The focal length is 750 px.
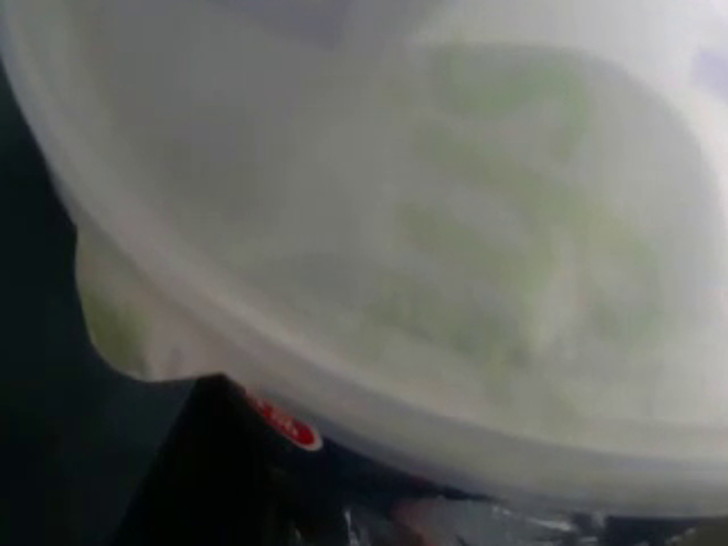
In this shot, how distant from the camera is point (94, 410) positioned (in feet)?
0.859

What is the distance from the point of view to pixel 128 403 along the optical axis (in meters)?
0.265

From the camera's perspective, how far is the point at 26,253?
0.286 metres

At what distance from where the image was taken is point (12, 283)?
0.280 m

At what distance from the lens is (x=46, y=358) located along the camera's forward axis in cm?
26.8

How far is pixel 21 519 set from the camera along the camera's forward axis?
24.3 cm

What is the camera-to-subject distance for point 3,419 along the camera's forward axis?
0.841 feet
